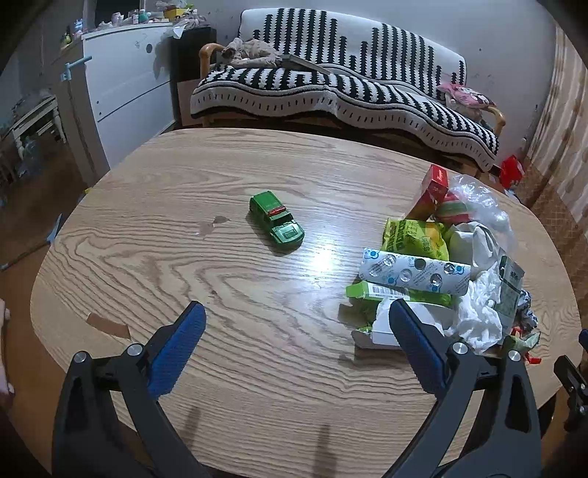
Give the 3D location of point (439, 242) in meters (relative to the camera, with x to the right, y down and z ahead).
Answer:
(0.156, 0.005, 0.209)

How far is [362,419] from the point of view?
0.135 m

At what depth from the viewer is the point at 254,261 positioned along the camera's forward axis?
22.9 cm

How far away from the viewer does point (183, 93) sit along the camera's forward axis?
3.688 ft

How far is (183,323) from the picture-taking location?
8.6 centimetres

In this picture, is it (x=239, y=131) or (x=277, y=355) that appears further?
(x=239, y=131)

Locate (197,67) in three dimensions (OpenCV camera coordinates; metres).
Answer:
(-0.630, -1.098, 1.045)

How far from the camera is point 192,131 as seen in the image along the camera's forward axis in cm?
43.4

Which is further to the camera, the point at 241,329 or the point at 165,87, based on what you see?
the point at 165,87

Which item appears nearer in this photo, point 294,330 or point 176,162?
point 294,330

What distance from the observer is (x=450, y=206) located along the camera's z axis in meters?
0.217

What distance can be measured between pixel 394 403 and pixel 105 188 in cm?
51.0

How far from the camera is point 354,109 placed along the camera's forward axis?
32.40 inches

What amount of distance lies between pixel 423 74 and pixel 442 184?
1.482 m

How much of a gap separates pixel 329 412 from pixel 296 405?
1.09 inches

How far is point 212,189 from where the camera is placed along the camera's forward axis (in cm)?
29.9

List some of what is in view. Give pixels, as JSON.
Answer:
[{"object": "white cabinet", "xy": [125, 85]}]

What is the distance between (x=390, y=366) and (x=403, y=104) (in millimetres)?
1033
